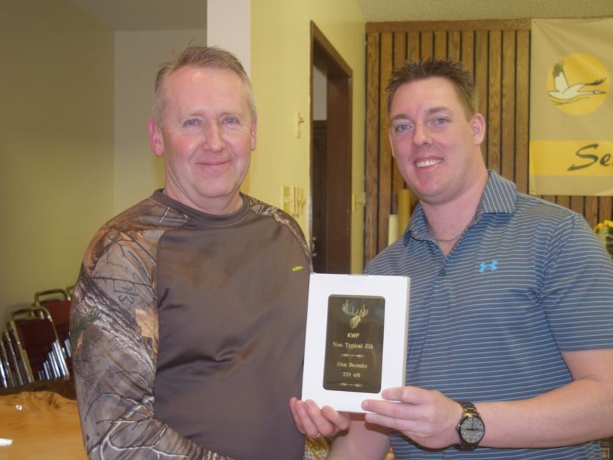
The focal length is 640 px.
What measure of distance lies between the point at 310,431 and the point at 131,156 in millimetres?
5821

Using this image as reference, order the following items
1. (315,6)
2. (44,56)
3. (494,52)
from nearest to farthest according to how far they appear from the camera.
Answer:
1. (315,6)
2. (44,56)
3. (494,52)

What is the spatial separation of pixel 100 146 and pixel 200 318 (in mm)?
5524

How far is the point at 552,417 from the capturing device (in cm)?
127

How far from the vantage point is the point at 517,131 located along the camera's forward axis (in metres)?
6.63

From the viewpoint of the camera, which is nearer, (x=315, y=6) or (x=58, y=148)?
(x=315, y=6)

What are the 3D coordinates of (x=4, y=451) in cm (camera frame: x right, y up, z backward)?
(-88, -65, -188)

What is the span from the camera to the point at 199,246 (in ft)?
4.93

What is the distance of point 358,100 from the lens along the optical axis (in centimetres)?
653

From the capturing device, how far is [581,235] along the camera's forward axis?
1.38 metres

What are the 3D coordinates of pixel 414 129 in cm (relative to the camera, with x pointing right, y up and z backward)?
(27, 25, -162)

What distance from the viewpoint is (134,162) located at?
678 centimetres

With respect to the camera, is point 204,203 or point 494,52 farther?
point 494,52

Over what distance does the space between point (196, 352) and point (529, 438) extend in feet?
2.35

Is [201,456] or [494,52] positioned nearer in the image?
[201,456]

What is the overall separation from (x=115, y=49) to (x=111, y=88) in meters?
0.45

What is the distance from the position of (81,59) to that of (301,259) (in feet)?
17.2

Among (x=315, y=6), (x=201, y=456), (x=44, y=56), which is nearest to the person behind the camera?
(x=201, y=456)

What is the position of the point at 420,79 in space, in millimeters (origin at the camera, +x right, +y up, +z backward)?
(289, 381, -1618)

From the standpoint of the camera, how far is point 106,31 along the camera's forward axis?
6.65m

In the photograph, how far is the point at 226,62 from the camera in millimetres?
1550

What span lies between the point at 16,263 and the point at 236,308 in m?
4.30

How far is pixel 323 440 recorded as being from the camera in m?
1.83
